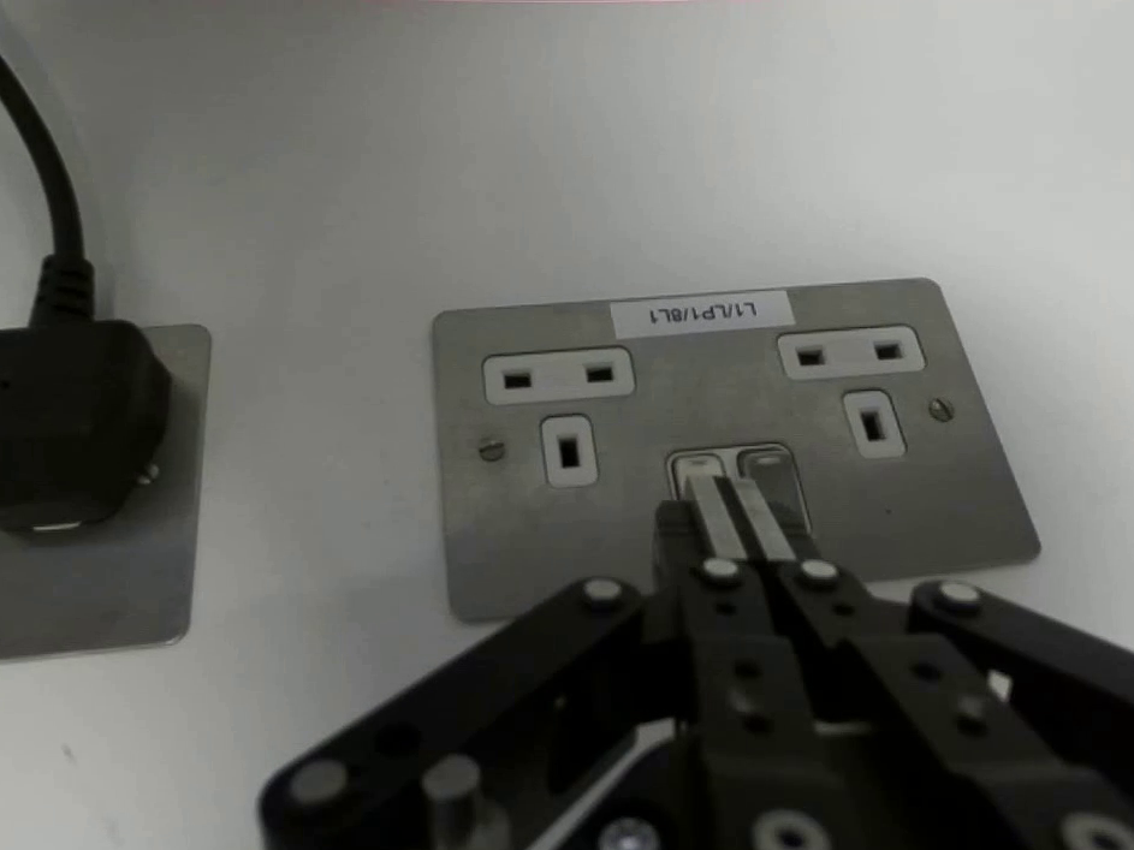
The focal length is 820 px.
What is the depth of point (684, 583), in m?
0.123
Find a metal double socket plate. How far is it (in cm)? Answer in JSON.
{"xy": [524, 554], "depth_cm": 19.9}
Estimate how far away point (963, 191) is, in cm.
25.6
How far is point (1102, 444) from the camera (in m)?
0.219
